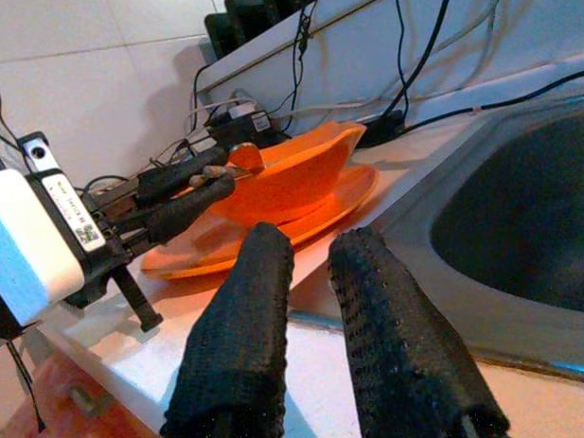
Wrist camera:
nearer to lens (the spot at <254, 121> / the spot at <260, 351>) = spot at <260, 351>
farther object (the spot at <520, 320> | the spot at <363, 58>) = spot at <363, 58>
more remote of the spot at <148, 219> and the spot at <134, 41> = spot at <134, 41>
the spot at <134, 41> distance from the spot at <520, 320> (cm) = 93.2
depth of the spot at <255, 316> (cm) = 6.5
